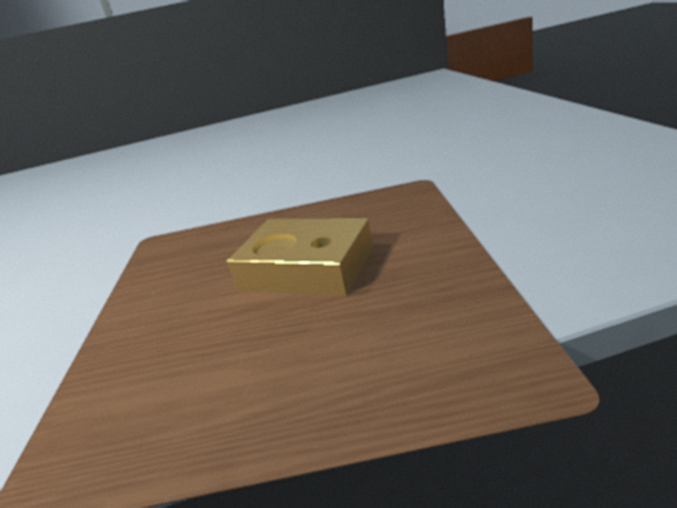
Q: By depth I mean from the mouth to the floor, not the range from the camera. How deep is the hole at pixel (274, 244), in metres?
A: Roughly 0.004 m.
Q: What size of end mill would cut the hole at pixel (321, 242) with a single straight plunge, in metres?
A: Roughly 0.018 m.
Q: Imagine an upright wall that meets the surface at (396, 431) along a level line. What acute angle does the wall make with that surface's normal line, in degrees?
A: Roughly 0°.
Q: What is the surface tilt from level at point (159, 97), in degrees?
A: Roughly 90°.
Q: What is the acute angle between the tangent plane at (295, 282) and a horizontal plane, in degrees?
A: Roughly 90°.
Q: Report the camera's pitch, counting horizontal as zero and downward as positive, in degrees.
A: Roughly 28°.
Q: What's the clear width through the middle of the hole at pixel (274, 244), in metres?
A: Roughly 0.037 m.
